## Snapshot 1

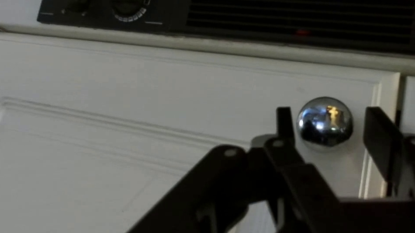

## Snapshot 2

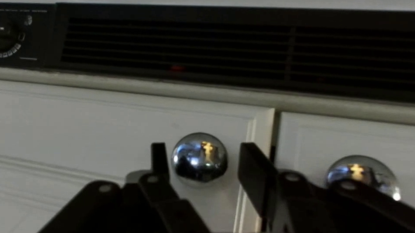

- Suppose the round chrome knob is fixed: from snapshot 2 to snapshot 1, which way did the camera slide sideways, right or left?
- Left
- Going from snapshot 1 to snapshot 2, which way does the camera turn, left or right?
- Right
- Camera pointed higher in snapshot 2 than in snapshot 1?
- Yes
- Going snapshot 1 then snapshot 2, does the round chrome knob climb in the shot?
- No
